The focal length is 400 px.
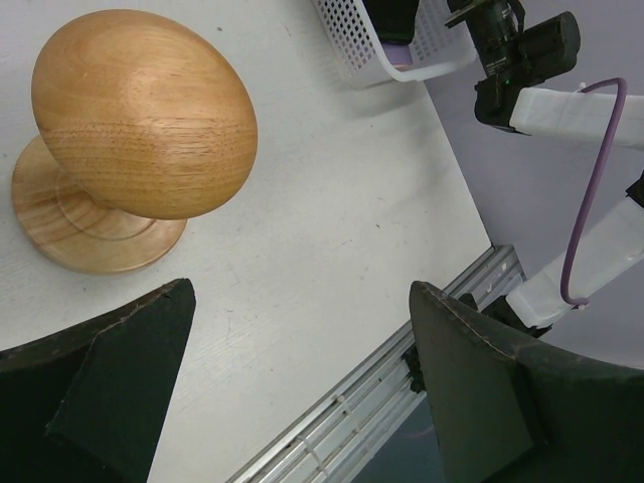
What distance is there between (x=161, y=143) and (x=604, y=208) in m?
0.742

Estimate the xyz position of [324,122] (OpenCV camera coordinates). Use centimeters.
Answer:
(1.5, -18.2, 58.4)

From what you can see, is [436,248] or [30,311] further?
[436,248]

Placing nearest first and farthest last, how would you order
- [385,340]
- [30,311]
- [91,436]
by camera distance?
[91,436] < [30,311] < [385,340]

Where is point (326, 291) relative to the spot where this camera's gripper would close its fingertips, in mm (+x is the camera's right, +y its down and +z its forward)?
(22, 45, 385)

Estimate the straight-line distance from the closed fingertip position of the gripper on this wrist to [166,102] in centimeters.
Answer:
12.8

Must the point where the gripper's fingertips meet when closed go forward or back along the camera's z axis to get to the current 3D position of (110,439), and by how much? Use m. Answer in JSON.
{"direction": "back", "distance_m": 0.059}

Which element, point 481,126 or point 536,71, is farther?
point 481,126

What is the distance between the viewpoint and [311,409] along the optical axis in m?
0.491

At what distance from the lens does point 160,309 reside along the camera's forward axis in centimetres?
11.9

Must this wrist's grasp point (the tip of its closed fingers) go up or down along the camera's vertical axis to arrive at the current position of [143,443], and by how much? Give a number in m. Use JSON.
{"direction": "down", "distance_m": 0.038}

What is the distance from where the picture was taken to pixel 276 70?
548mm

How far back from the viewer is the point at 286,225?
51.5cm

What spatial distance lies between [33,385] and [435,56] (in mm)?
767

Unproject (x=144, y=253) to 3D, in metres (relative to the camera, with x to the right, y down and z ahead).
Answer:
(-0.167, 0.008, 0.388)

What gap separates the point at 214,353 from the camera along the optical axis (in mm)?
433

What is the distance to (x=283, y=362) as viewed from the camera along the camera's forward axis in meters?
0.479

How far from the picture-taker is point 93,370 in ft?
0.275

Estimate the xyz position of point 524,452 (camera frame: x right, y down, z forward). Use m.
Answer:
(0.037, 0.037, 0.069)

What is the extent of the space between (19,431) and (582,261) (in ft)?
1.809

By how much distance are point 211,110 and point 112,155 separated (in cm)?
5.9

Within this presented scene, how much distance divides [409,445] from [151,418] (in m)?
0.558

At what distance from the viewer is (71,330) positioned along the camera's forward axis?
94 mm

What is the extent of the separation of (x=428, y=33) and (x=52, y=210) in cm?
65.1

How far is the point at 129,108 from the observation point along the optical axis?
0.641 ft

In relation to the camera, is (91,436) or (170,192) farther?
(170,192)

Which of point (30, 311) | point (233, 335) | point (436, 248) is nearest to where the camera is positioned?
point (30, 311)
